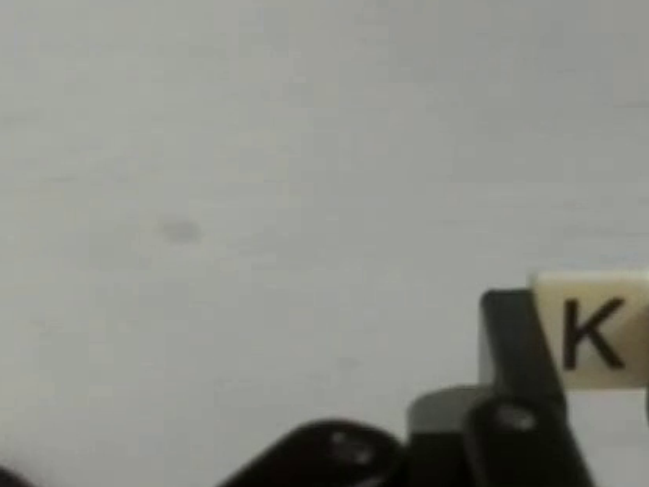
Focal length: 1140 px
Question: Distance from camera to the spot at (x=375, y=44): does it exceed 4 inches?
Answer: yes

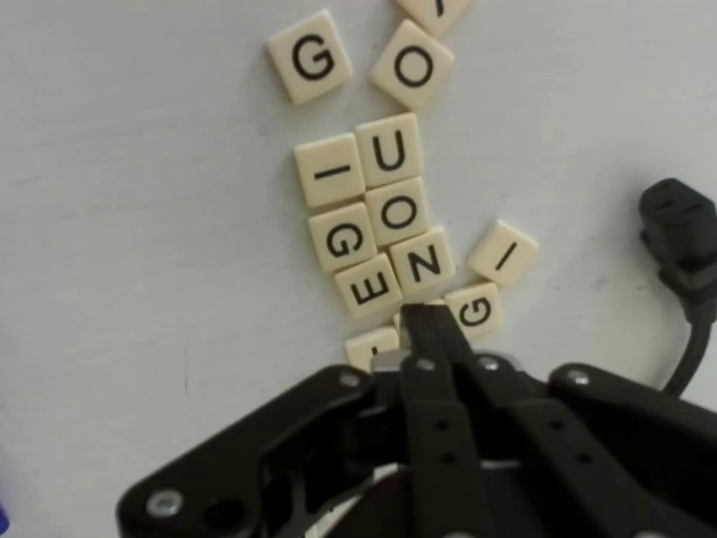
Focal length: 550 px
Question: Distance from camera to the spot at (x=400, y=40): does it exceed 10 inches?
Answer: no

